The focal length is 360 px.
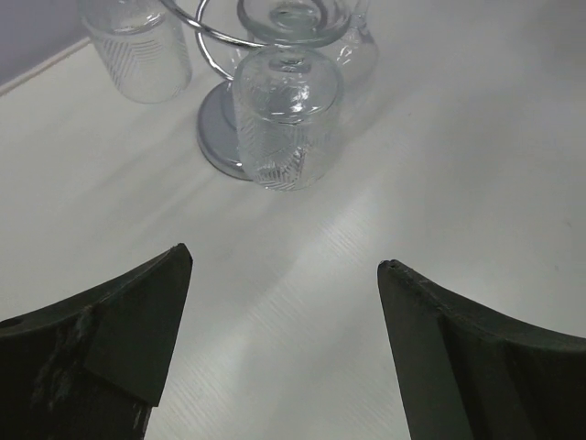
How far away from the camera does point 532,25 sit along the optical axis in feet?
1.776

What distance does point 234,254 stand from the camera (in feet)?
1.285

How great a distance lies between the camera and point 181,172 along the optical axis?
0.423 m

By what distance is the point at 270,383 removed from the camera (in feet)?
1.144

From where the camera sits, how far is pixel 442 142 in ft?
1.503

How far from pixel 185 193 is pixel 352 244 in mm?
199

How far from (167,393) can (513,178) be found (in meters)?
0.465

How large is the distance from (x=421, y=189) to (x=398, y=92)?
0.146 meters

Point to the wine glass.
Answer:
[286, 119]

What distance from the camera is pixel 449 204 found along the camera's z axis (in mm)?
427

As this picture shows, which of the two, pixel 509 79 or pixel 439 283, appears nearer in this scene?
pixel 439 283

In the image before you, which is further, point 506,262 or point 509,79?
point 509,79

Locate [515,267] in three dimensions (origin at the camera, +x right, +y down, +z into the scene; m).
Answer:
(0.251, 0.049, 0.404)

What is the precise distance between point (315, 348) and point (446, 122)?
33.3cm

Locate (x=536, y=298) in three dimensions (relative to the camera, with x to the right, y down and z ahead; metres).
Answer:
(0.267, 0.082, 0.393)

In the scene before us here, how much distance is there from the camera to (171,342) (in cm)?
12.9

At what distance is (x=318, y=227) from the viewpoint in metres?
0.408

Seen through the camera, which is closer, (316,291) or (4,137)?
(316,291)
